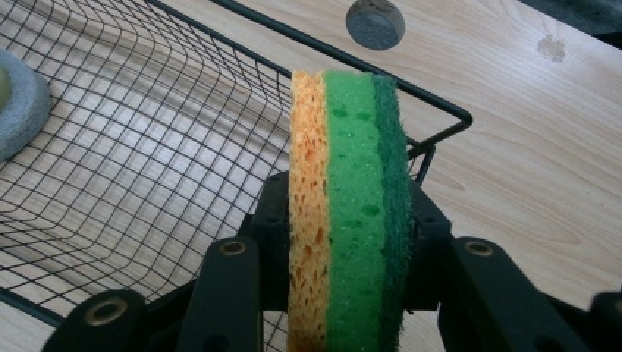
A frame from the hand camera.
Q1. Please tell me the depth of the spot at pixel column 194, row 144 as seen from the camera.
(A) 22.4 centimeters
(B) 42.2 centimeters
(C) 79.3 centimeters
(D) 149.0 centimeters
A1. A

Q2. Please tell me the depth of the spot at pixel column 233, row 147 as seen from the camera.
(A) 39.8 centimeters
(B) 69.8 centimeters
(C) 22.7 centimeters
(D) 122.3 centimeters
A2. C

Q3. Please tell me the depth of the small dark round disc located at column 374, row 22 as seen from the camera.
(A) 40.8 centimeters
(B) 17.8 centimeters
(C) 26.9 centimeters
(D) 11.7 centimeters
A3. C

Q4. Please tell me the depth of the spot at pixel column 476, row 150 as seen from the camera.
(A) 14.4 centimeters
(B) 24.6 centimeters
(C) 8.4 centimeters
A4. B

